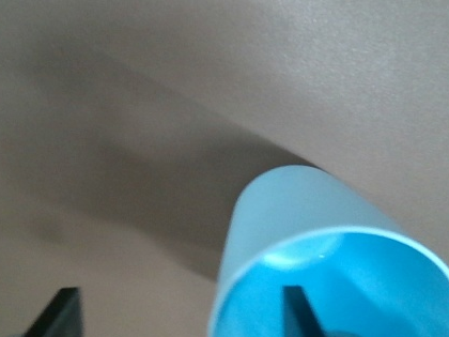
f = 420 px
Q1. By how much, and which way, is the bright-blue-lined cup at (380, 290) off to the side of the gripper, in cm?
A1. 7.7 centimetres to the right or so.

